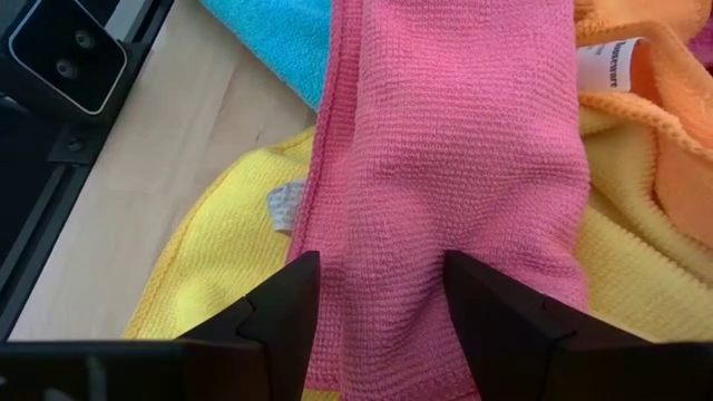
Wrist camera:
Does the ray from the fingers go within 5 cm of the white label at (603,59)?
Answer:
no
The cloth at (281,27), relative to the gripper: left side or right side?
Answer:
left
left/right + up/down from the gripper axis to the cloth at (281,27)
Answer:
4.2 cm to the left, 7.2 cm up
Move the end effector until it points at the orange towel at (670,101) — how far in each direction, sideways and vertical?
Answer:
8.7 cm to the right, 4.6 cm up
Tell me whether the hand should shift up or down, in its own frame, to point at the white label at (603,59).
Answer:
up
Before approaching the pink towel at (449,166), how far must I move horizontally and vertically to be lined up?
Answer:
1.6 cm to the right, 3.0 cm up
